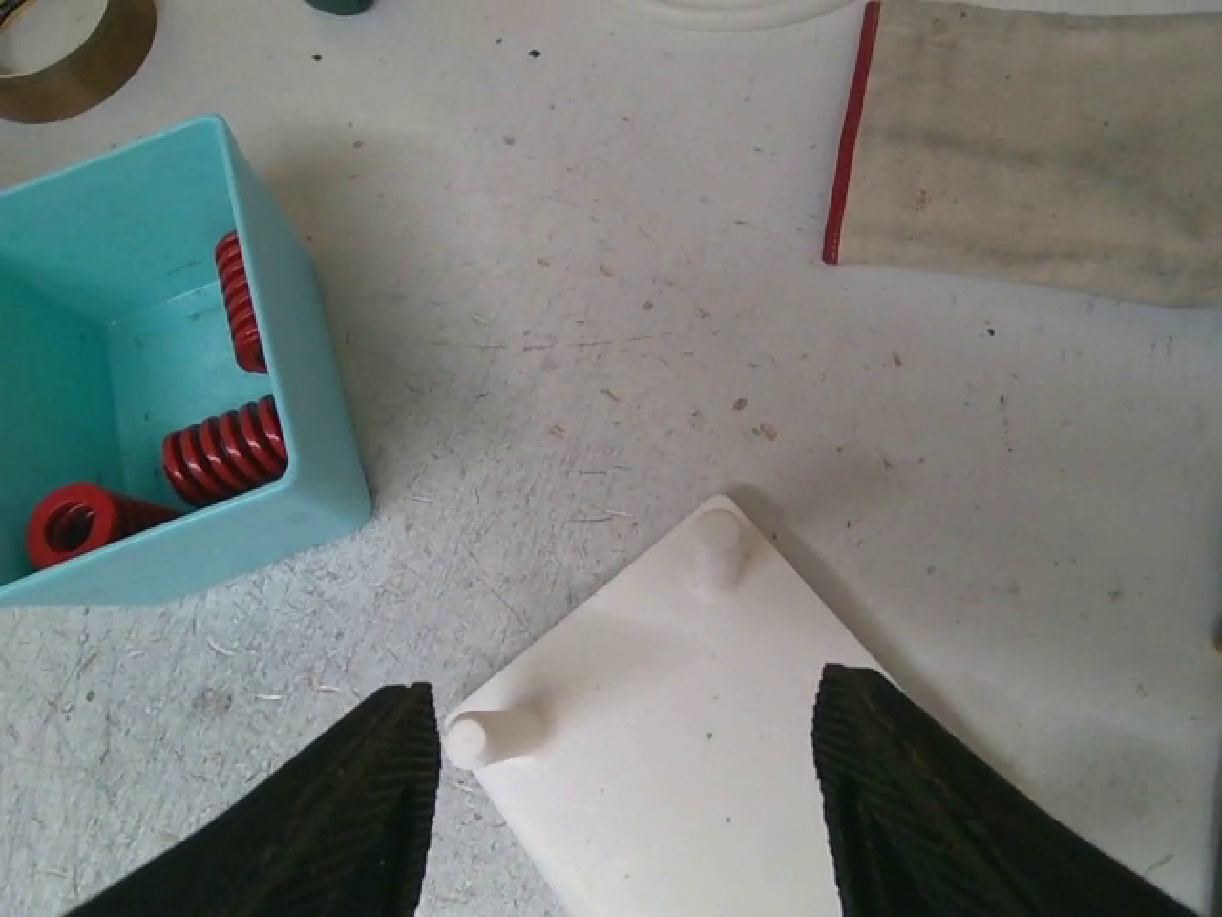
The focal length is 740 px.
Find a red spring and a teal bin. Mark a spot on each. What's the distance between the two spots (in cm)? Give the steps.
Red spring: at (231, 453), depth ~ 26.0 cm
Teal bin: at (117, 348), depth ~ 31.0 cm
Offset across the image ~ 8.7 cm
Depth offset = 31.0 - 26.0 = 5.0 cm
Total distance = sqrt(offset across the image**2 + depth offset**2) = sqrt(8.7**2 + 5.0**2) = 10.0 cm
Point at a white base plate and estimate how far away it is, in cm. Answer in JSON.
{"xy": [663, 801], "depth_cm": 22.3}
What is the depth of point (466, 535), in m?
0.272
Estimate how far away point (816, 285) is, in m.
0.286
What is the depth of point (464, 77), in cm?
33.6
